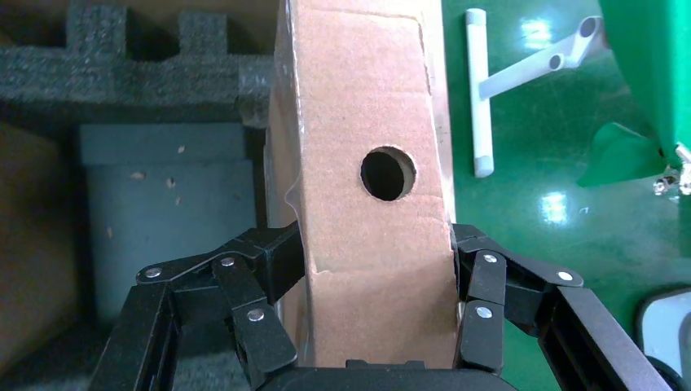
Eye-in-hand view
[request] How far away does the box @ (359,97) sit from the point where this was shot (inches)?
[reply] Somewhere near 4.8 in.
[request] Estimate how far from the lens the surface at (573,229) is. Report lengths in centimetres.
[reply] I'd say 138.5 cm.
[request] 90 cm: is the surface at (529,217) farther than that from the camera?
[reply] Yes.
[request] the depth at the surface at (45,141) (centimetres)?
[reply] 35.2 cm from the camera.
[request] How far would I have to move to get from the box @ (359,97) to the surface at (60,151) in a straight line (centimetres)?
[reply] Estimated: 38.2 cm.
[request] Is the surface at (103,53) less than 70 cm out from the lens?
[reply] Yes.
